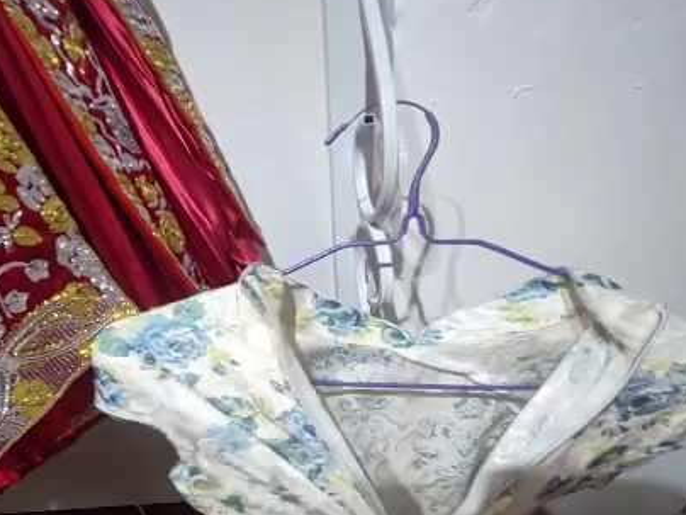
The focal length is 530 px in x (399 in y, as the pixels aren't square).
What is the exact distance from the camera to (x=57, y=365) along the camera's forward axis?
31.4 cm

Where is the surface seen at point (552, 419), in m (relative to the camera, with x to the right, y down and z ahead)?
(0.120, 0.125, 0.305)

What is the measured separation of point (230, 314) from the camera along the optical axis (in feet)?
1.06

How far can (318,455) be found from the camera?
29.6cm

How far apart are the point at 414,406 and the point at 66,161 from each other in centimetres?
32.4

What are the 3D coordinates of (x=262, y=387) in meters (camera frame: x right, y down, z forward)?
(-0.050, 0.107, 0.312)

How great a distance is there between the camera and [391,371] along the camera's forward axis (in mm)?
361

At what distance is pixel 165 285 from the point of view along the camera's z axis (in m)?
0.42

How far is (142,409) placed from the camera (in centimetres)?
32.6

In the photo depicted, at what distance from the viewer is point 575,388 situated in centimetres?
31.4

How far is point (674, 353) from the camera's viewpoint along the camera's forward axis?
34.2 cm

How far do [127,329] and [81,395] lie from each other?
8.5 cm

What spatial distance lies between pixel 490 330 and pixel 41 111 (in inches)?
13.22

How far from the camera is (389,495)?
0.37 meters

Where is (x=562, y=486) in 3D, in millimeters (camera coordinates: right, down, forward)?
(150, 208, 352)
